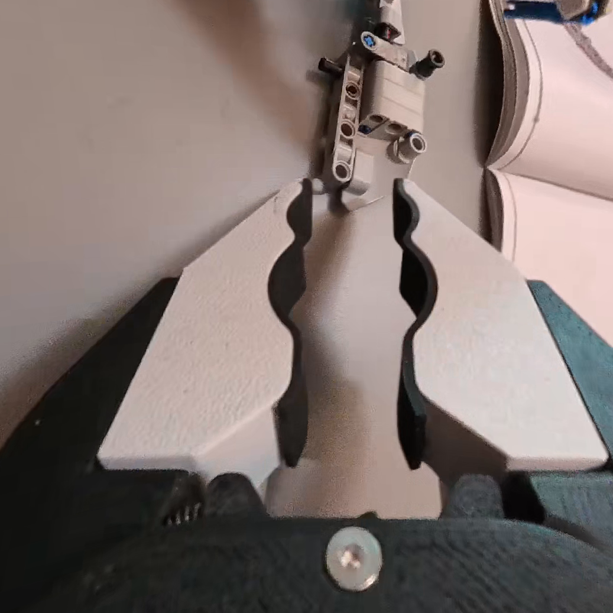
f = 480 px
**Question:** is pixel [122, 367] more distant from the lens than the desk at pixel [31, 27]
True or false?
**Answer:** false

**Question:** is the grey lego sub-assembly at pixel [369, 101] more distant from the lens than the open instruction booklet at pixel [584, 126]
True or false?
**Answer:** false

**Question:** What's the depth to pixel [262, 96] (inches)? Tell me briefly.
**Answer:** The depth of pixel [262, 96] is 6.2 inches.

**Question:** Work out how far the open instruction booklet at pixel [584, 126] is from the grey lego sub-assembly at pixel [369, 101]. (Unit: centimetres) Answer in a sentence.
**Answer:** As the crow flies, the open instruction booklet at pixel [584, 126] to the grey lego sub-assembly at pixel [369, 101] is 9.8 centimetres.

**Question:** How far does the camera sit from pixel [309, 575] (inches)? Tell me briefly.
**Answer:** The camera is separated from pixel [309, 575] by 2.1 inches.

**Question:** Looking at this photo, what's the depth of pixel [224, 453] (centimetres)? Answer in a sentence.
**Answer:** Seen from the camera, pixel [224, 453] lies at a depth of 7.1 centimetres.

